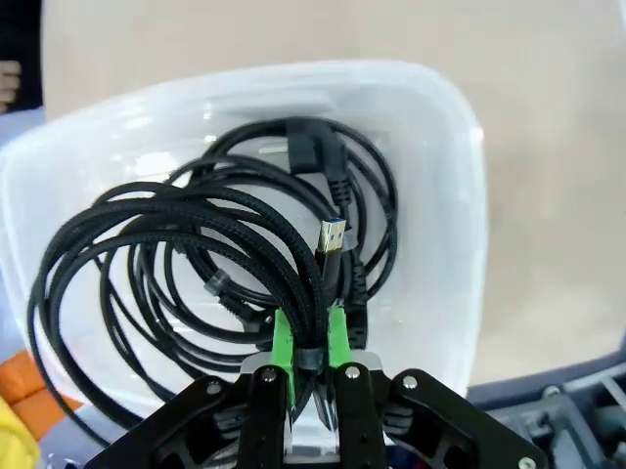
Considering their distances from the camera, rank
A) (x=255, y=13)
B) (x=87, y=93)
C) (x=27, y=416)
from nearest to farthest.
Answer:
(x=255, y=13)
(x=87, y=93)
(x=27, y=416)

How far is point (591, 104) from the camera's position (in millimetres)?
219

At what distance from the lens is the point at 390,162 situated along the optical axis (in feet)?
0.834

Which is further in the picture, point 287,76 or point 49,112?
point 49,112

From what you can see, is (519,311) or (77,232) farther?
(519,311)

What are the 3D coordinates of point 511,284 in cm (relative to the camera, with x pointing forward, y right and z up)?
(27.2, 17.2, -3.7)

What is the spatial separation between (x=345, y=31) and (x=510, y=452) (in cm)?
27.3

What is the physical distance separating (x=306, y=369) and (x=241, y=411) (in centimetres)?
4.6

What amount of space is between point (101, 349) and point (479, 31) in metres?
0.420

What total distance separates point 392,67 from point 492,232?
0.177 m

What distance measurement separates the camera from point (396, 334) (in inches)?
11.68

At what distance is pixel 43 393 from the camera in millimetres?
896

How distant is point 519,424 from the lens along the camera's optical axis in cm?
116.9

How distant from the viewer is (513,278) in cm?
27.0

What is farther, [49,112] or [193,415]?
[49,112]

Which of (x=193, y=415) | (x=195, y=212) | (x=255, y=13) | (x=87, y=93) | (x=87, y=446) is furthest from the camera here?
(x=87, y=446)

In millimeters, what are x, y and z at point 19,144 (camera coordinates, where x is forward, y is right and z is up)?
(177, -201, 67)

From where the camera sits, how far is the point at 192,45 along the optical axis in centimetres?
25.2

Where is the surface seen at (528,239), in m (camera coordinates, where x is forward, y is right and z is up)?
(0.260, 0.182, 0.001)

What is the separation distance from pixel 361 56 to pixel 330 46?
0.025 m

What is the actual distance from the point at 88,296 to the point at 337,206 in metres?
0.243

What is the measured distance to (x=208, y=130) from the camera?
0.841 ft

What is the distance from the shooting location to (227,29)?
24.6 cm
